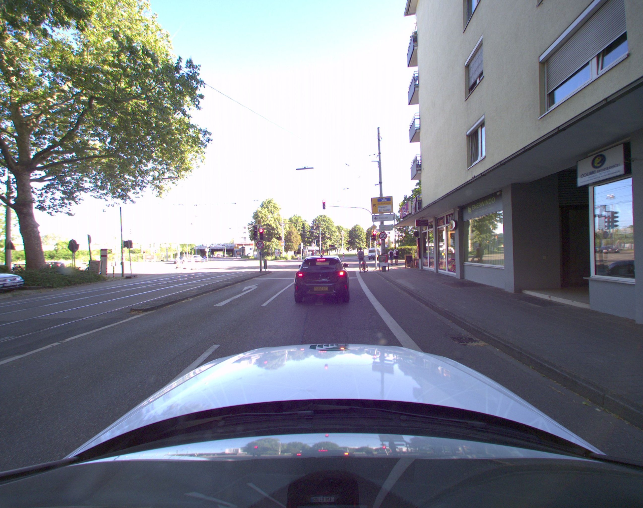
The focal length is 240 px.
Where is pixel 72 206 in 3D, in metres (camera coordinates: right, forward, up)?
(-19.97, 18.93, 3.56)

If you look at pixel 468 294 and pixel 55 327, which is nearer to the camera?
pixel 55 327

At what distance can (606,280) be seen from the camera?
4.62m

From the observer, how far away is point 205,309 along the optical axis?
6526 mm

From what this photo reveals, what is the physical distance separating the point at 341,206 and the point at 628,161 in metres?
17.5

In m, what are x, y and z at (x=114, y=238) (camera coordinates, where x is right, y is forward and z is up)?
(-27.37, 31.16, 1.81)

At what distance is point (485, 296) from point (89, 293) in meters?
15.0

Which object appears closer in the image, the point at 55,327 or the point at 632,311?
the point at 632,311

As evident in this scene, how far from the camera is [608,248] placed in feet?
15.2

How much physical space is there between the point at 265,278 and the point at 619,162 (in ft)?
45.9

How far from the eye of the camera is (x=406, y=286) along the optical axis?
30.7ft

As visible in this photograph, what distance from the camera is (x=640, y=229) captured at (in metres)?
3.92

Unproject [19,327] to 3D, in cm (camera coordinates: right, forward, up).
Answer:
(-662, 520, -159)

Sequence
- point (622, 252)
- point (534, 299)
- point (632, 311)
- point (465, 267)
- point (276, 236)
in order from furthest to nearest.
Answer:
point (276, 236)
point (465, 267)
point (534, 299)
point (622, 252)
point (632, 311)

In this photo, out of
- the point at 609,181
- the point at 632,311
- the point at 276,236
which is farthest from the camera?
the point at 276,236

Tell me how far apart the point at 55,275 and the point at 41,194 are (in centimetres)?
795

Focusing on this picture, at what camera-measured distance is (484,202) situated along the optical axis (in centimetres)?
873

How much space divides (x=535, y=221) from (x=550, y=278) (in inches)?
65.6

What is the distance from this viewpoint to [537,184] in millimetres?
6960

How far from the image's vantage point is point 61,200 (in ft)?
58.5

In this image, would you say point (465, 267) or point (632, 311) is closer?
point (632, 311)

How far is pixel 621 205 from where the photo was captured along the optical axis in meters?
4.37

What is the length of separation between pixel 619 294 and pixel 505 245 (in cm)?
311
